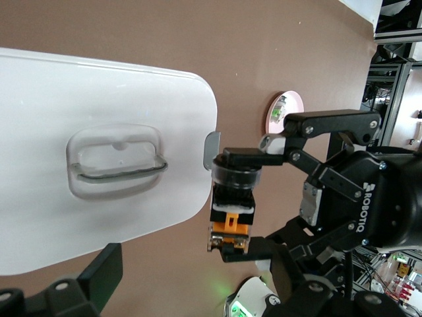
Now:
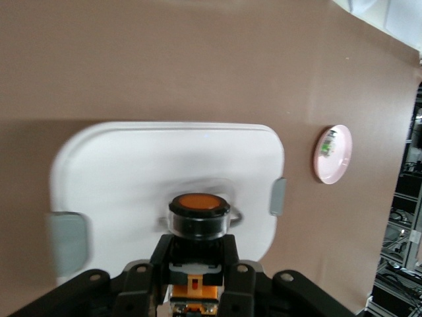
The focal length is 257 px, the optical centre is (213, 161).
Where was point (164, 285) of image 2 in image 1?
on the gripper
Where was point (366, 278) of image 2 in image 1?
hidden
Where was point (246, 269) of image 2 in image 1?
on the gripper
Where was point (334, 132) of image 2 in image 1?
[285, 98]
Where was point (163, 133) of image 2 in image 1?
[68, 67]
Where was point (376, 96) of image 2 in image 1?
[330, 65]
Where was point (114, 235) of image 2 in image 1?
[14, 177]
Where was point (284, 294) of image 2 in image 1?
on the gripper
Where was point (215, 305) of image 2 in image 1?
moved
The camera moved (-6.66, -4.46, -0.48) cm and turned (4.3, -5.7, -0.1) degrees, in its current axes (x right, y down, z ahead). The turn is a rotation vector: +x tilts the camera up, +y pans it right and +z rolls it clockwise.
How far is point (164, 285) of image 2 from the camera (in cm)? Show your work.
Same point in image 1: it moves with the camera, so can't triangulate
Depth ~ 13.4 cm
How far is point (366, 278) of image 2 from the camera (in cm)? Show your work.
Same point in image 1: hidden, so can't triangulate
Depth ~ 120.3 cm
